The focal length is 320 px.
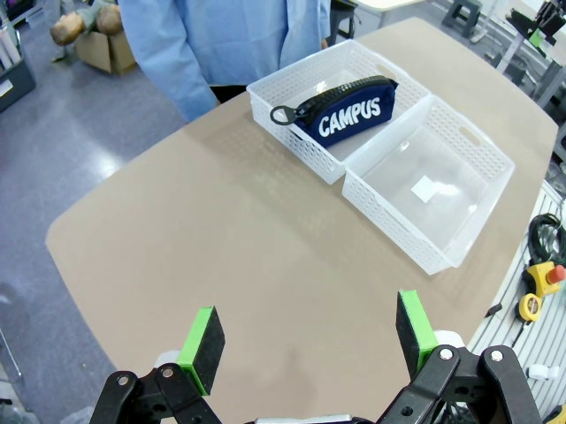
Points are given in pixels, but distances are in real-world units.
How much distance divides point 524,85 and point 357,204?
3053 mm

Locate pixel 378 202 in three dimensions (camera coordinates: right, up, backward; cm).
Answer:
(13.0, 2.0, -43.3)

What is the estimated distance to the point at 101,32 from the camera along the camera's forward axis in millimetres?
1603

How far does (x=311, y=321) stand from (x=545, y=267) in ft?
1.975

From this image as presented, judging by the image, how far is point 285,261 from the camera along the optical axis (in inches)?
17.73

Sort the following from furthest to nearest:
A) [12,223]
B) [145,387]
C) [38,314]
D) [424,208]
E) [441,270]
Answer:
[12,223] → [38,314] → [424,208] → [441,270] → [145,387]

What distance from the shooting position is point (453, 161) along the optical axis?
0.570 meters

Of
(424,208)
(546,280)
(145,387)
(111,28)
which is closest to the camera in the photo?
(145,387)

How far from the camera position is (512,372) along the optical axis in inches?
2.89

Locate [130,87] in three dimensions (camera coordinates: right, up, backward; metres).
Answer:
(-1.032, 0.872, -1.852)

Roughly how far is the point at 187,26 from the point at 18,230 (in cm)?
157.4

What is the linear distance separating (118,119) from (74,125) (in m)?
0.324

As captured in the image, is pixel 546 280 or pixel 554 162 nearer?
pixel 546 280

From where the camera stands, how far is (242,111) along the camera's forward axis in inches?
22.57

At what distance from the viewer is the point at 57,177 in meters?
1.501

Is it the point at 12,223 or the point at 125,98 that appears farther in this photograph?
the point at 125,98

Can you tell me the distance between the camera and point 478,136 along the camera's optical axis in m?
0.521

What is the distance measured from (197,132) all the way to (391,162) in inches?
13.75

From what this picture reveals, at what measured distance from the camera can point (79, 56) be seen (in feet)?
6.317

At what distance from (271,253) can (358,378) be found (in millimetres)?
213

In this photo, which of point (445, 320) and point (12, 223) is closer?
point (445, 320)

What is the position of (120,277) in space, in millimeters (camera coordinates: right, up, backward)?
(-235, -87, -413)

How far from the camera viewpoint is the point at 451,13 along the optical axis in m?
2.365
